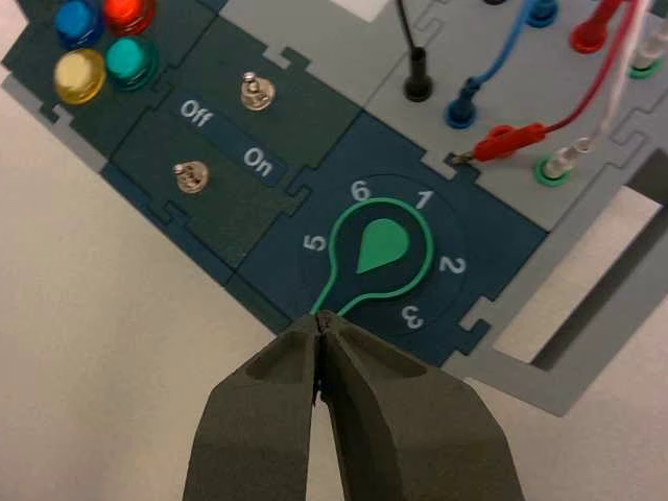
In camera coordinates, the knob at pixel (382, 251) has a depth of 19.1 centimeters.
The distance between the lens and the surface at (420, 279) is 19.8 centimeters.
Looking at the surface at (266, 57) and the surface at (134, 470), what sits nearer the lens is the surface at (266, 57).
Relative to the camera, the surface at (479, 259) sits at a depth of 19.6 centimeters.
The surface at (420, 54) is at a depth of 18.3 centimeters.
The estimated depth of the surface at (490, 220) from the camera is 19.7 centimeters.
